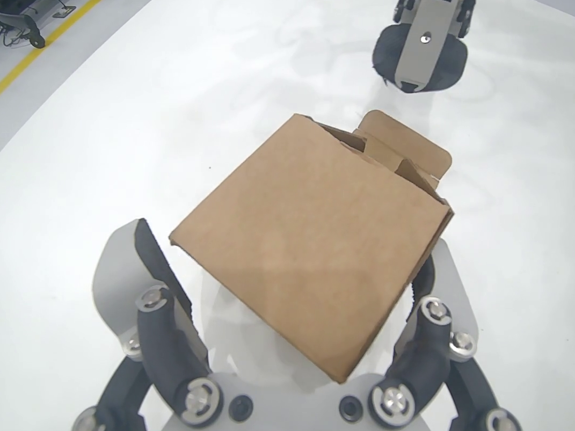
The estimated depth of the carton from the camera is 9.3 cm.
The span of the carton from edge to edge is 8.2 cm.
